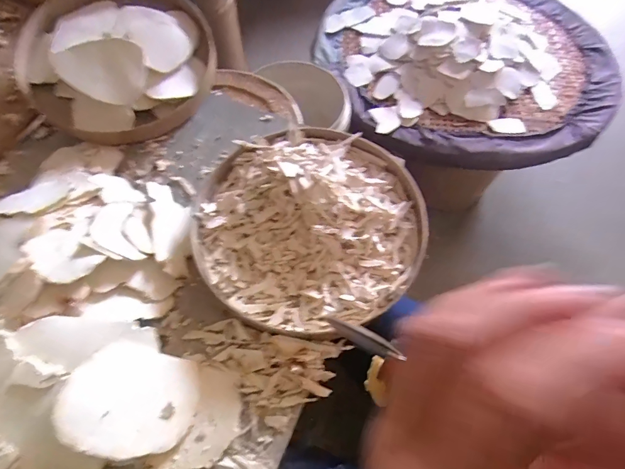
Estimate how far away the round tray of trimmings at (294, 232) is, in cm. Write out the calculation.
Endpoints: (190, 232), (429, 232)
Real span: about 31.9 cm
Apparent span = 429 - 190 = 239 px
Focal length: about 350 px
Distance from the camera = focal length * real span / apparent span = 350 * 31.9 / 239 = 46.7 cm
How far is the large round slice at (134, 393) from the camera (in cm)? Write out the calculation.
Endpoints: (55, 401), (198, 400)
Real span: about 15.3 cm
Apparent span = sqrt((198 - 55)^2 + (401 - 400)^2) = 143 px
Distance from the camera = focal length * real span / apparent span = 350 * 15.3 / 143 = 37.4 cm
